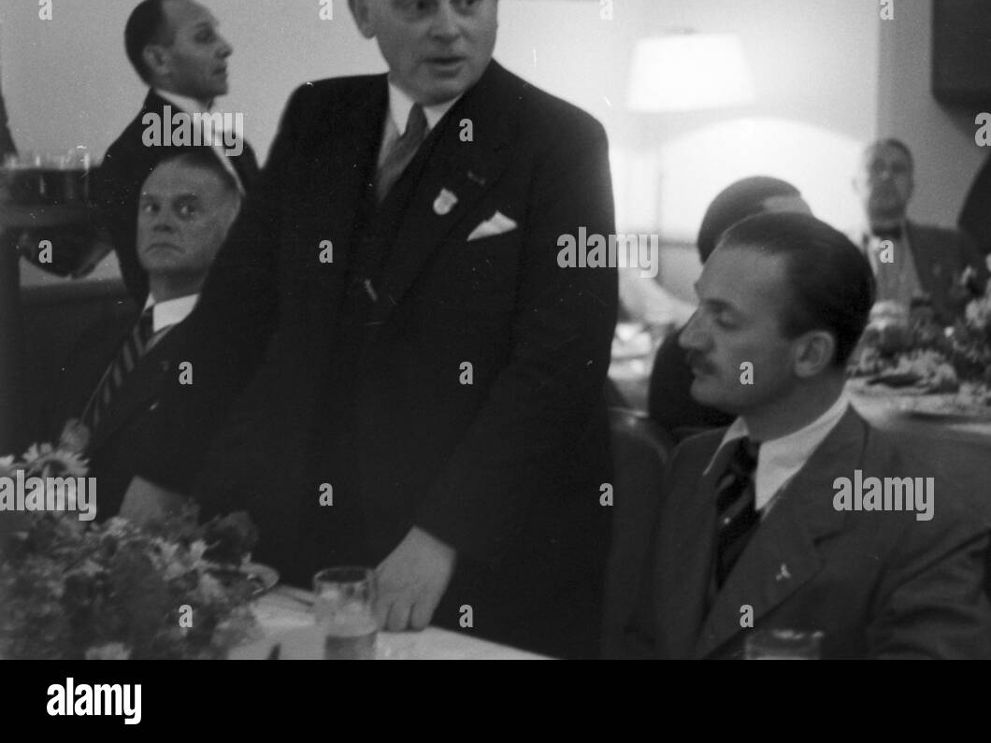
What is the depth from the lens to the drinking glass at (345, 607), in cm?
154.9
